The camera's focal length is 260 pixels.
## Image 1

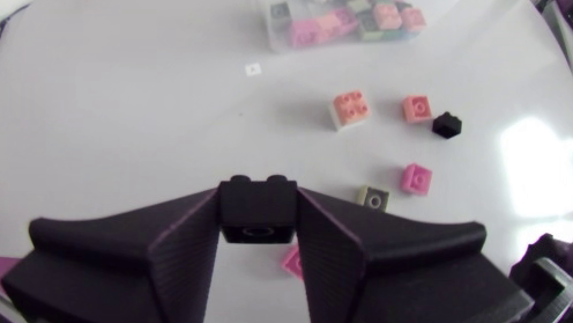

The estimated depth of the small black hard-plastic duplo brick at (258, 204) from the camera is 10.0cm.
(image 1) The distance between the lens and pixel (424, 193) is 28.4cm.
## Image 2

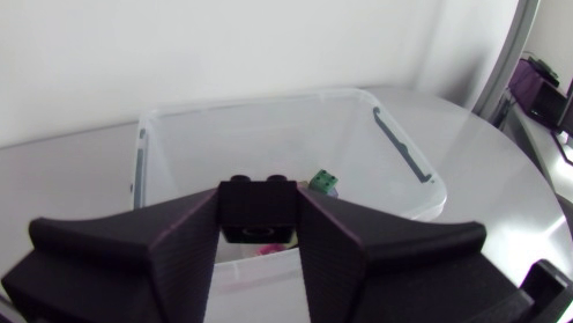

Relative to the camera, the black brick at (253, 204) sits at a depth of 10.2cm.
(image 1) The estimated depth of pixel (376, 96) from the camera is 32.2cm.
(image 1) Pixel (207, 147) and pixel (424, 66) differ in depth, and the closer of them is pixel (207, 147).
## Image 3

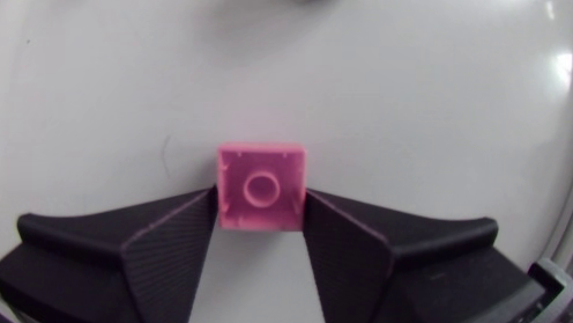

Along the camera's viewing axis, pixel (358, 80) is 11.0cm out.
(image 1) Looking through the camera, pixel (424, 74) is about 33.7cm away.
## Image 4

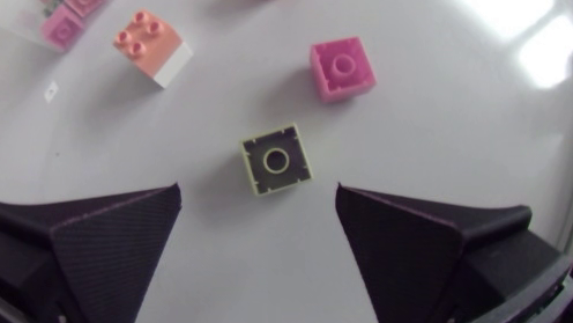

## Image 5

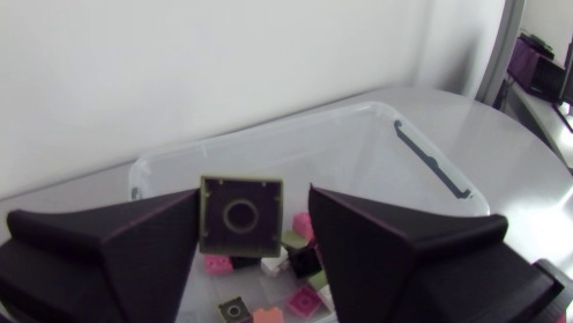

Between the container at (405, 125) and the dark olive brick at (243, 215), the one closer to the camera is the dark olive brick.
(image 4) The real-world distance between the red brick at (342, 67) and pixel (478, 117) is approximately 11.9cm.
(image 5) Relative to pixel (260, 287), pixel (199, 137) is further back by 19.5cm.
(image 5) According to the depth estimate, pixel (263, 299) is 29.1cm from the camera.
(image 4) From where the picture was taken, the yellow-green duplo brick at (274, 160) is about 13.9cm away.
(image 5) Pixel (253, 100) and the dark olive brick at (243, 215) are 43.5cm apart.
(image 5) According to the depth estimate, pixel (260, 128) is 24.3cm from the camera.
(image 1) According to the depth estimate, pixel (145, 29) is 31.0cm from the camera.
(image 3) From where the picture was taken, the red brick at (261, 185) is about 9.2cm away.
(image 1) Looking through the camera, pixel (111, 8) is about 31.2cm away.
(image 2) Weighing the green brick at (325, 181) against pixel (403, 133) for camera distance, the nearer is pixel (403, 133).
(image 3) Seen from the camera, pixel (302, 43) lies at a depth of 10.6cm.
